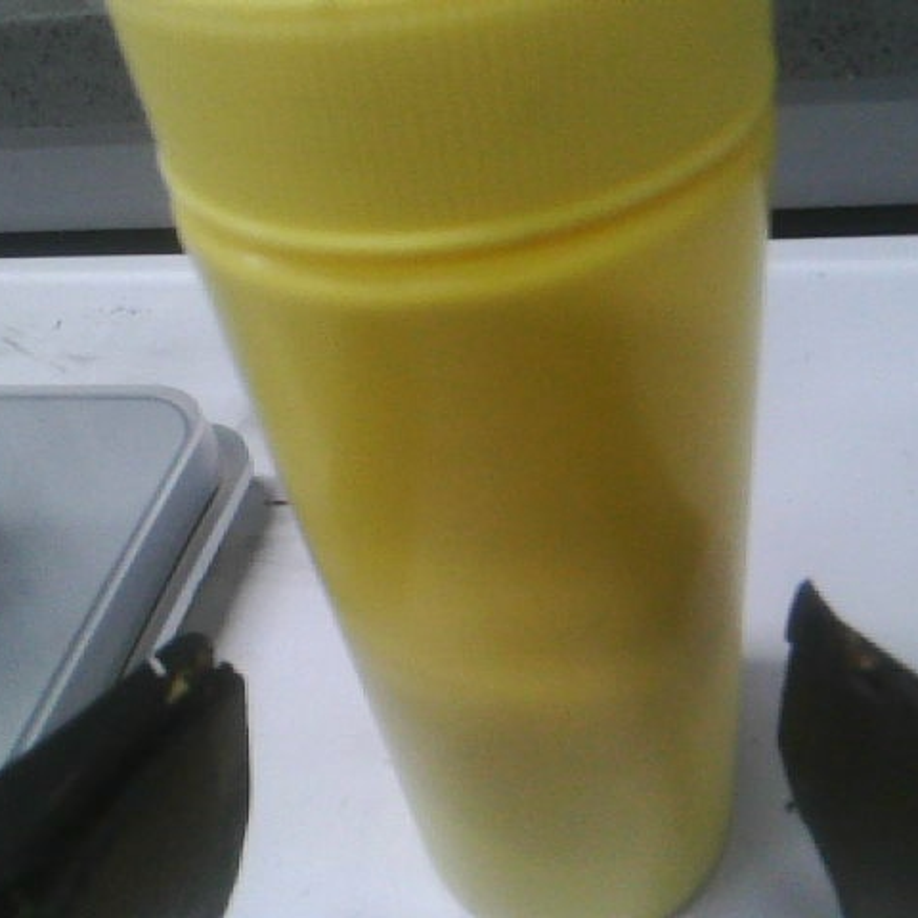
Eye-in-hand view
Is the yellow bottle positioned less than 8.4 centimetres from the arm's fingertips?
Yep.
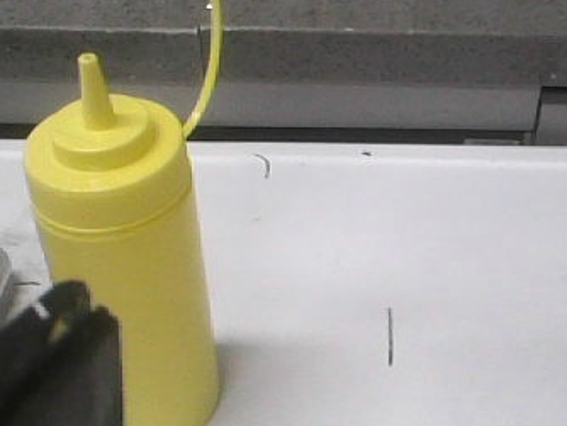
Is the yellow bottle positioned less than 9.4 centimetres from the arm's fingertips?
Nope.
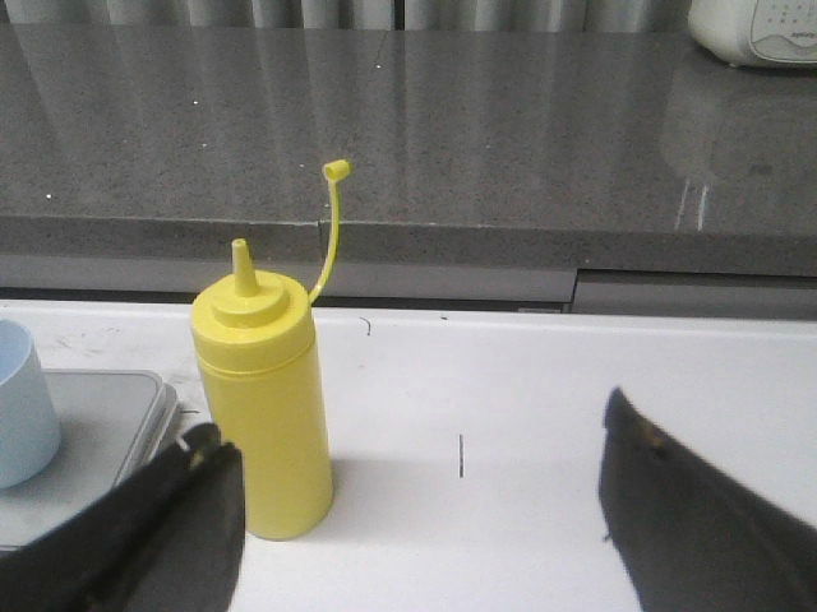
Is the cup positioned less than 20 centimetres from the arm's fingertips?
Nope.
